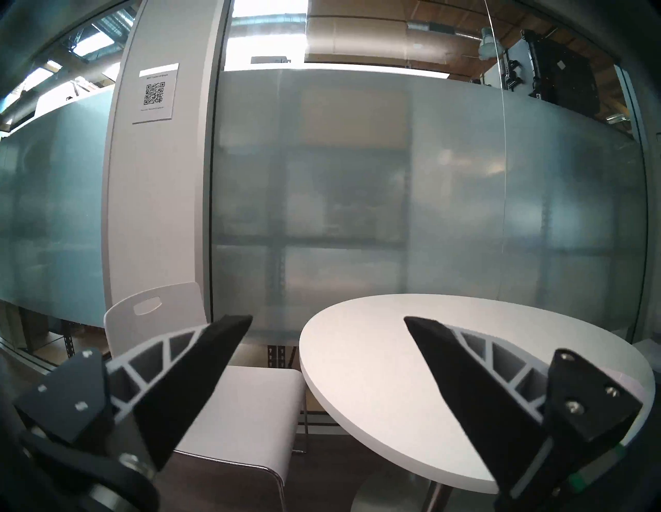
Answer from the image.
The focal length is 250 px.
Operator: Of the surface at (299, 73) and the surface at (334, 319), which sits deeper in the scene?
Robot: surface at (299, 73)
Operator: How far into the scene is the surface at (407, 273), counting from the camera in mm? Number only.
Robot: 1137
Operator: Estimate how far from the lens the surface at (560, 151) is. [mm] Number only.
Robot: 1064
